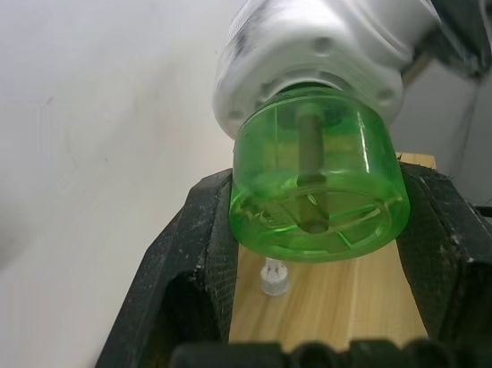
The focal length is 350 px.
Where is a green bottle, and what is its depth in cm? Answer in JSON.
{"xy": [297, 212], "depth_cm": 7.7}
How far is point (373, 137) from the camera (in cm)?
7.9
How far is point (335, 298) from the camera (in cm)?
33.4
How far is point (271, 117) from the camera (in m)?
0.082
